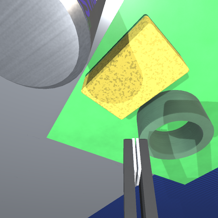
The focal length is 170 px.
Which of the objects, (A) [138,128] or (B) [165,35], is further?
(A) [138,128]

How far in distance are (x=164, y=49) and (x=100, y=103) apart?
0.097 m

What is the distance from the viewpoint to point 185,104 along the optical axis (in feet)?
0.711

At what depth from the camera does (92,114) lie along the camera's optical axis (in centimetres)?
28.0

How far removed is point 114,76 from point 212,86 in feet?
0.488

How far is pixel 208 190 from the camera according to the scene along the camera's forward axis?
1.956m

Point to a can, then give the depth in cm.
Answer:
(37, 39), 7.0 cm

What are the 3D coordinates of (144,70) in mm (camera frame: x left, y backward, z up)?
(-38, -181, 41)

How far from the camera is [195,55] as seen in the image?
205mm

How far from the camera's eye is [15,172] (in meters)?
0.415

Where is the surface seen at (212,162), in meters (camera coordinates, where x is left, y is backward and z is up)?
(-0.226, -0.360, -0.116)

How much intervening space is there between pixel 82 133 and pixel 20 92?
0.390 feet

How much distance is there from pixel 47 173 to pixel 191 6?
0.419m

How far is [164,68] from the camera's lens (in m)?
0.178

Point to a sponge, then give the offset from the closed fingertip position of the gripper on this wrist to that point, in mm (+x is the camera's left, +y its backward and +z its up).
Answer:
[134, 70], offset (-9, -59, 69)

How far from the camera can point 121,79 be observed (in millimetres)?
190

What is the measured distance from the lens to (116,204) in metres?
2.287
